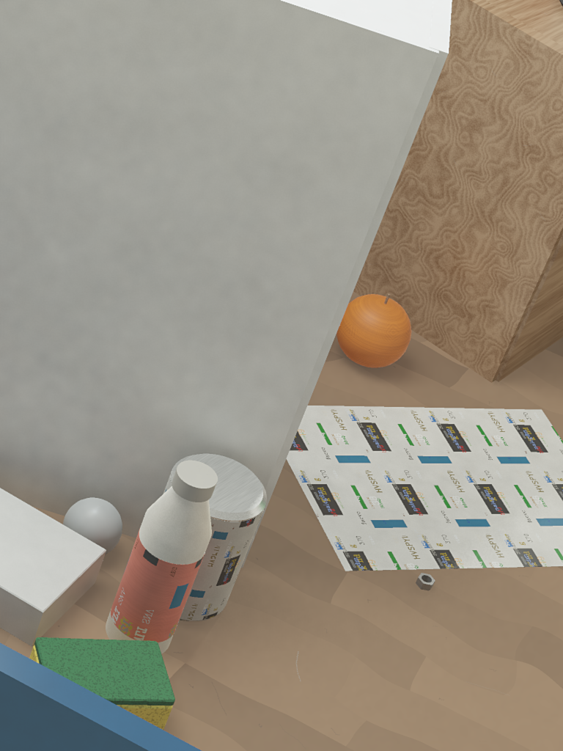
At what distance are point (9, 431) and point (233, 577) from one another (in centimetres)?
20.3

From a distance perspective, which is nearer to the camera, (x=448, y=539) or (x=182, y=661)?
(x=182, y=661)

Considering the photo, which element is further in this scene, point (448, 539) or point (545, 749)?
point (448, 539)

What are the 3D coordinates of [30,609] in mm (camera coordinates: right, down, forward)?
(-179, 166, 1523)

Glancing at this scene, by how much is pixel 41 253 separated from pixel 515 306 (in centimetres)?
58.3

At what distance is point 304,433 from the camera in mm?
1854

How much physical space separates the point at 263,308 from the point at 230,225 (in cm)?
7.1

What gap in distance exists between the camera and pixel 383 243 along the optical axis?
2030 millimetres

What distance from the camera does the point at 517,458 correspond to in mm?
1924

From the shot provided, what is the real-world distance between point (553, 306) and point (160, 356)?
0.57m

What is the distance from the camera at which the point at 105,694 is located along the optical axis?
1473 millimetres

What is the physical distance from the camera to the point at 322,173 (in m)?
1.48

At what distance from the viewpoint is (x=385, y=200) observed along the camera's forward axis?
4.891 feet

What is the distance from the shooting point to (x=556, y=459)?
194.3cm

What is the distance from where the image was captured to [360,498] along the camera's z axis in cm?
180.4

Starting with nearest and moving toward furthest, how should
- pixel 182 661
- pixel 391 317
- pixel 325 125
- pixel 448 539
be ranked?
pixel 325 125
pixel 182 661
pixel 448 539
pixel 391 317

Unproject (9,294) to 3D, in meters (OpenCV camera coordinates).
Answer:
(-0.198, -0.059, 1.558)
